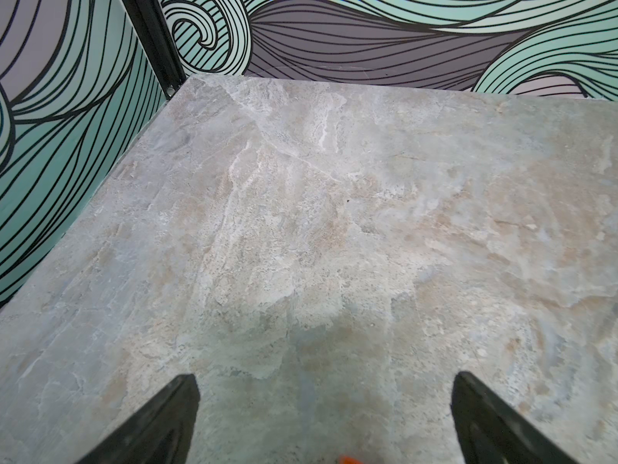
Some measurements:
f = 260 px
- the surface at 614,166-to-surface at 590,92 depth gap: 89 mm
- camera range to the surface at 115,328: 172 mm
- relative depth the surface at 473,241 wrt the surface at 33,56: -43 mm
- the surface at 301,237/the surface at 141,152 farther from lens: The surface at 141,152
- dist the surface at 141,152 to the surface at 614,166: 481 mm
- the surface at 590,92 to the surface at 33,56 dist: 631 mm
